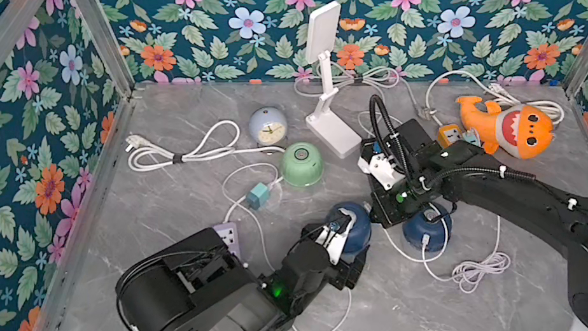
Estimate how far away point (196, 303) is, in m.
0.483
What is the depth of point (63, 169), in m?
0.999
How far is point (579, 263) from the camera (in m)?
0.483
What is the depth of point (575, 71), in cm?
121.0
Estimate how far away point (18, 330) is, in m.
0.854
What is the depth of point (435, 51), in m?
1.190
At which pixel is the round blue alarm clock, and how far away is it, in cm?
(268, 125), 104.2 cm
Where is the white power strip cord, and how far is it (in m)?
(499, 93), 1.179 m
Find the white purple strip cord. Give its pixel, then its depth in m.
(221, 139), 1.116 m
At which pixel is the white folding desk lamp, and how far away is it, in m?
(322, 25), 0.867 m
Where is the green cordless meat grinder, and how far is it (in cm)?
(302, 163), 94.5 cm
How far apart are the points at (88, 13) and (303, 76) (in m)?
0.529
